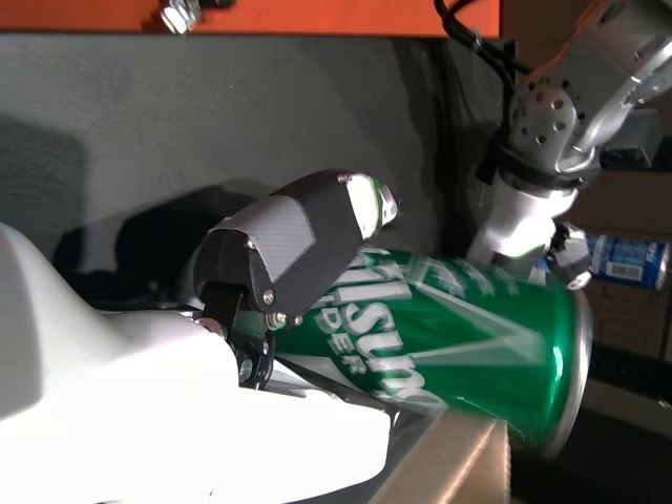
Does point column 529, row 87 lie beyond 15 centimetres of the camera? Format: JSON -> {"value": true}
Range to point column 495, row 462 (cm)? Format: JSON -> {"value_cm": 24.7}
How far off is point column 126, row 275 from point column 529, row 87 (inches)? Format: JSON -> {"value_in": 9.2}
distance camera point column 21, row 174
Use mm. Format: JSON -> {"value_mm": 125}
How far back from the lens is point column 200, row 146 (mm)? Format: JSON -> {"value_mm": 167}
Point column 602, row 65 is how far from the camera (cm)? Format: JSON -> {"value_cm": 20.3}
